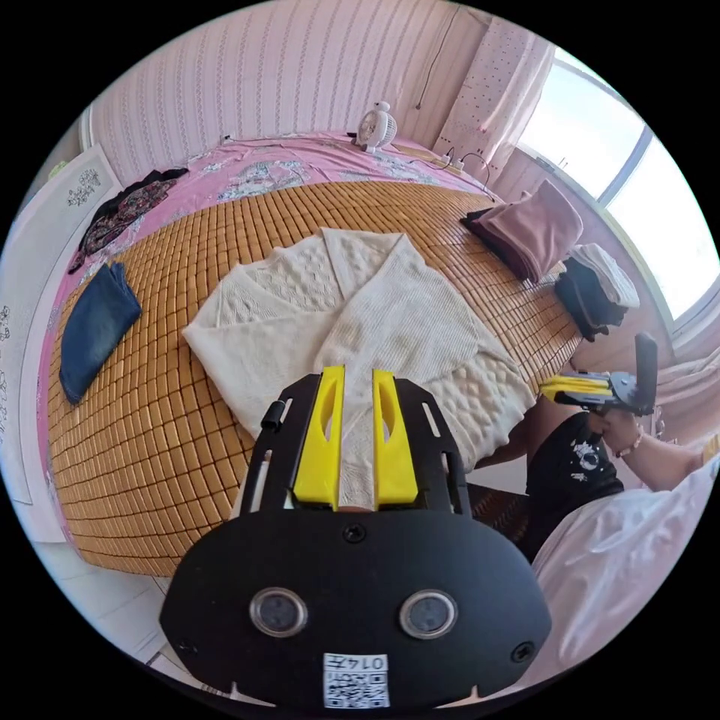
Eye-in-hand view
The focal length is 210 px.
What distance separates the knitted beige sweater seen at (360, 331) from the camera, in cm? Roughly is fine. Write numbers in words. thirty-one centimetres
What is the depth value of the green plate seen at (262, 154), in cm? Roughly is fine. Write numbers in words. green plate not found
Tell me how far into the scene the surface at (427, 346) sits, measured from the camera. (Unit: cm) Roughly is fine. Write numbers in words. thirty-three centimetres
